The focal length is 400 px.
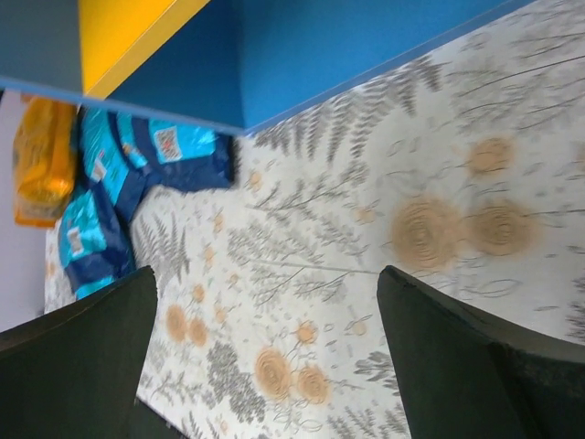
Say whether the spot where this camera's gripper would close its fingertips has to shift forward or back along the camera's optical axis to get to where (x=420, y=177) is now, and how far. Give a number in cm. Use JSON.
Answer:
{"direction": "forward", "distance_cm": 9.2}

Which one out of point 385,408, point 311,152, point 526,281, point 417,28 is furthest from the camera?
point 311,152

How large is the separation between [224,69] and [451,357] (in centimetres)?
29.4

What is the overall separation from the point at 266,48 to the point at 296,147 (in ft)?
0.277

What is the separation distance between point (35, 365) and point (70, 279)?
1.582ft

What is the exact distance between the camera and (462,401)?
0.085 m

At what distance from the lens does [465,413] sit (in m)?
0.084

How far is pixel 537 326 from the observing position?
201 millimetres

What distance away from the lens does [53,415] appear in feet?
0.245

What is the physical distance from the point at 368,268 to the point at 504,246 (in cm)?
8.2

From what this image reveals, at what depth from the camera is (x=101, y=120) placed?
0.447 meters

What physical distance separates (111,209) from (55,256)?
0.311m

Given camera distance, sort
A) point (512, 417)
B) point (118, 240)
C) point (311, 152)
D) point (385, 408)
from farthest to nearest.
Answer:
point (118, 240) > point (311, 152) > point (385, 408) > point (512, 417)

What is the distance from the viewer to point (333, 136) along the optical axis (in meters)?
0.284

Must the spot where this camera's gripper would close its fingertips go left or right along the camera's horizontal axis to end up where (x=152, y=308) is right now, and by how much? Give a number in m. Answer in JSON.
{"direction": "left", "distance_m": 0.041}

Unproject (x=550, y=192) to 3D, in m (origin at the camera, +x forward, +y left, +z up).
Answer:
(0.199, -0.125, 0.013)

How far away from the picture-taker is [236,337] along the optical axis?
0.353 metres

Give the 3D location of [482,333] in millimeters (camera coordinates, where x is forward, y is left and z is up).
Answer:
(83, -39, -23)

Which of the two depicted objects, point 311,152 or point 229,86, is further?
point 229,86

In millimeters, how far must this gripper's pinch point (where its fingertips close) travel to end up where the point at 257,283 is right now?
191

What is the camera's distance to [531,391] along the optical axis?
0.063 m

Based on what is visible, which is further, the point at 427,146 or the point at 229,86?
the point at 229,86

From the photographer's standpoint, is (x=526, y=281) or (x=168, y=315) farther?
(x=168, y=315)

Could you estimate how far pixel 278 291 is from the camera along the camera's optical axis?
12.55 inches

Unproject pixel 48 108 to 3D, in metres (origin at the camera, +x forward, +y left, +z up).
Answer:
(0.466, 0.300, 0.137)

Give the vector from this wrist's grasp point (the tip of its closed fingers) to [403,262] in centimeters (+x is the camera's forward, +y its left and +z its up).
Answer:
(10.0, -7.8, -0.6)

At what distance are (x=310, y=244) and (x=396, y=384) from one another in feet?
0.361
